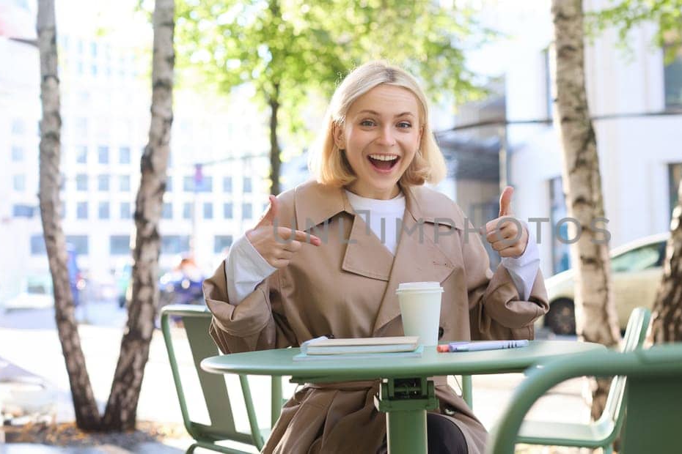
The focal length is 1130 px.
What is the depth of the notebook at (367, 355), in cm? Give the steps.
Edge pixels: (294, 357), (422, 353)
Actual size ≈ 24.4 cm
Size in the image = √((422 − 294)² + (357 − 353)²) = 128 px
Distance from the camera = focal length × actual size ÷ size in the image = 1130 × 24.4 ÷ 128 = 215.4 cm
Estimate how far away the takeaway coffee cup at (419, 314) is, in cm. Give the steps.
Edge pixels: (422, 281), (422, 346)
Actual size ≈ 14.0 cm
Size in the image = 346 − 281 = 65 px
Distance from the camera = focal length × actual size ÷ size in the image = 1130 × 14.0 ÷ 65 = 243.4 cm
